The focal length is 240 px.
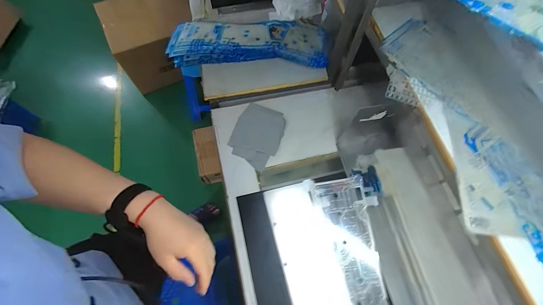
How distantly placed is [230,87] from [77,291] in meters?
0.597

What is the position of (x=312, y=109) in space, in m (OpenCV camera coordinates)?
(0.119, -0.124, 0.690)

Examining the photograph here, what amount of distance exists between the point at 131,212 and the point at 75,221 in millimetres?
317

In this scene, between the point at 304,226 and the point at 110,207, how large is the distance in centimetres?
39.5

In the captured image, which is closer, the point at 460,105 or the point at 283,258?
the point at 460,105

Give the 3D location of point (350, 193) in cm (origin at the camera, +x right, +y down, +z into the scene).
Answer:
(18.9, 9.9, 57.1)

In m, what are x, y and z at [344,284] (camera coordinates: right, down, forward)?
(0.161, 0.292, 0.528)

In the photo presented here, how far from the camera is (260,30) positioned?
75.3 cm

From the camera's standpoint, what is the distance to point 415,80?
43.4 cm

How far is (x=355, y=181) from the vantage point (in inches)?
22.40

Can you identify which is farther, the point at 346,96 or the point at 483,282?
the point at 346,96

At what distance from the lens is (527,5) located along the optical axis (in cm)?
25.3

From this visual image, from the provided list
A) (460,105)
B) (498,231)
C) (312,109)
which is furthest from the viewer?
(312,109)

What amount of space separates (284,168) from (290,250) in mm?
198

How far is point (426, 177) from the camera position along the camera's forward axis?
0.565 m

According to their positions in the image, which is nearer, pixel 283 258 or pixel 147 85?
pixel 283 258

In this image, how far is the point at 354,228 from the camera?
0.561m

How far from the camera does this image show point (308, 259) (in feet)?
1.794

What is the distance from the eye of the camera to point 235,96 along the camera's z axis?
2.358ft

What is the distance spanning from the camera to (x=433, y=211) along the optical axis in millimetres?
547

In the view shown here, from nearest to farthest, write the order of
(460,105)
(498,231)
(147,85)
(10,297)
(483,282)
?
(10,297), (498,231), (460,105), (483,282), (147,85)

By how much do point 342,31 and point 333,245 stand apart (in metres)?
0.540

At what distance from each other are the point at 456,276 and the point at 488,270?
5.6 centimetres
